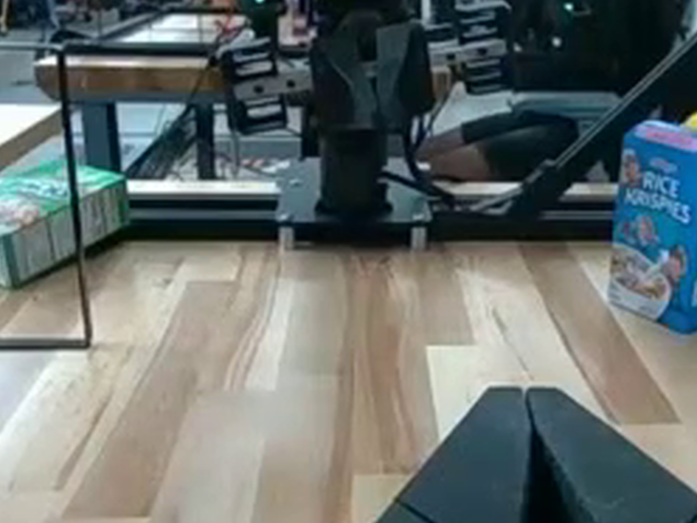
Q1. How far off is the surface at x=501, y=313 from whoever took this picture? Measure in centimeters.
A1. 62.2 centimeters.

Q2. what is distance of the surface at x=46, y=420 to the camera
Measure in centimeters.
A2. 49.4 centimeters.

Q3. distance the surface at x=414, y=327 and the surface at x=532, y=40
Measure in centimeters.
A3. 144.4 centimeters.

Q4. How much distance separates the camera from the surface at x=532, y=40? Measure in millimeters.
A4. 1908 millimeters.

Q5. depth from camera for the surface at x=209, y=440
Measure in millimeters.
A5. 472 millimeters.

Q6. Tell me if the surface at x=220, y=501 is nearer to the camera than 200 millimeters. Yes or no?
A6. No.

